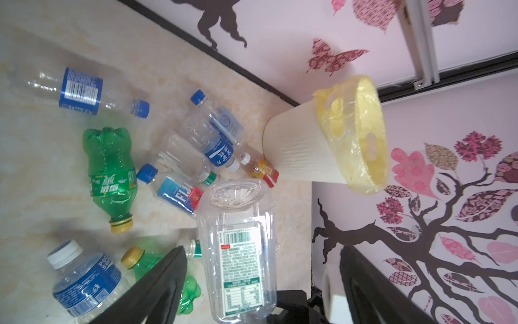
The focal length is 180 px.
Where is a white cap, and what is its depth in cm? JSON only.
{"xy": [69, 250], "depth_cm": 25.3}
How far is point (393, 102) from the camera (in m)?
0.686
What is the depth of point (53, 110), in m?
0.285
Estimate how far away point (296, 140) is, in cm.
49.1
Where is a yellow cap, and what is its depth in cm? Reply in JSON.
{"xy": [133, 253], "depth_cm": 30.5}
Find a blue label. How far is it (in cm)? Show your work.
Location: (81, 88)
Edges: (77, 110), (85, 74)
Span in the image = sqrt((85 - 77)^2 + (110 - 74)^2) = 37 px
True span ≈ 5.3 cm
Distance from the camera = focal length * true span / span in the image = 180 * 5.3 / 37 = 25.8 cm
